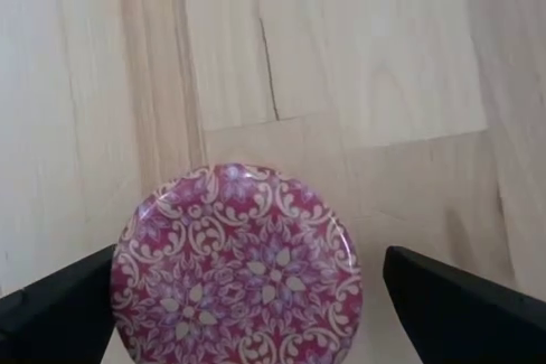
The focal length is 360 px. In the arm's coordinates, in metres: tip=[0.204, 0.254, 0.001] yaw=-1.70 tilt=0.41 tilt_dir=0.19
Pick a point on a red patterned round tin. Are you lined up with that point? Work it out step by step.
Red patterned round tin: pixel (237, 279)
Going straight down, the gripper lands at: (262, 260)
Error right in the picture ≈ -0.004 m
Error up in the picture ≈ -0.001 m
Picture right, in the arm's axes = (cos(yaw), sin(yaw)) = (cos(-1.70), sin(-1.70)) = (-0.129, -0.992)
Picture up, in the arm's axes = (-sin(yaw), cos(yaw)) = (0.992, -0.129)
Move = error right × picture right + error up × picture up = -0.004 × (-0.129, -0.992) + (-0.001) × (0.992, -0.129) = (0.000, 0.004) m
New position = tip + move = (0.204, 0.254) + (0.000, 0.004) = (0.204, 0.258) m
Distance to move = √(0.000² + 0.004²) = 0.004 m
Lined up (within 0.02 m)? 0.004 < 0.02, so yes
